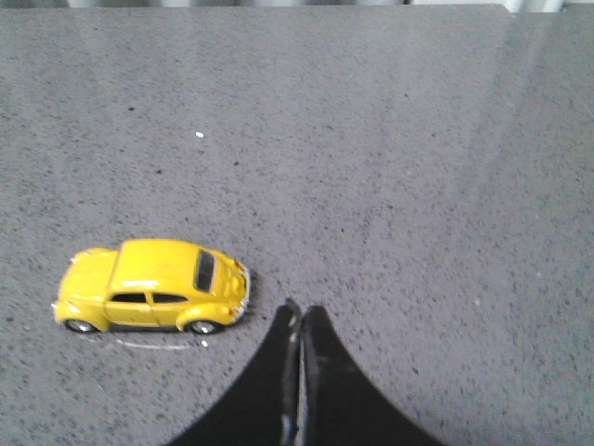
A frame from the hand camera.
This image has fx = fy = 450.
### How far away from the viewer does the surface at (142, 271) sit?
24.5cm

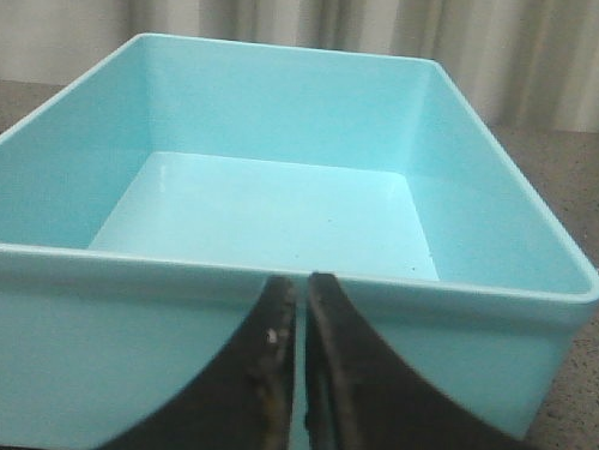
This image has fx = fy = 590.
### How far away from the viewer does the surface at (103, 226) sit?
39.0cm

